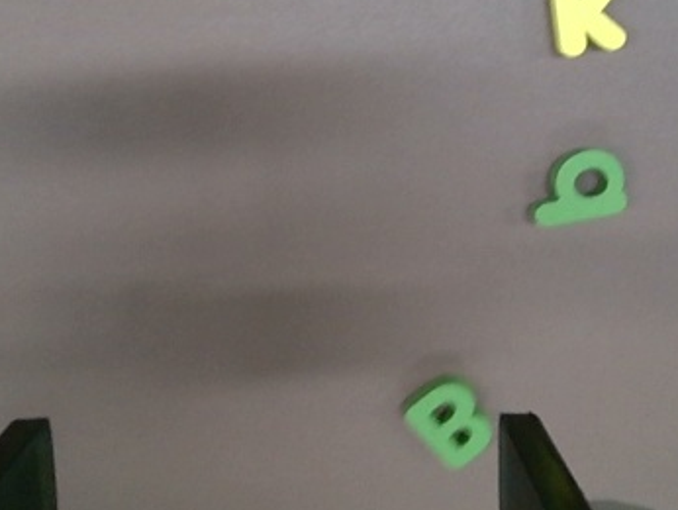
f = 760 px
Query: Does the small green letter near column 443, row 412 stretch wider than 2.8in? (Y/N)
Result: N
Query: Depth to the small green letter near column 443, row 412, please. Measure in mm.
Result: 284
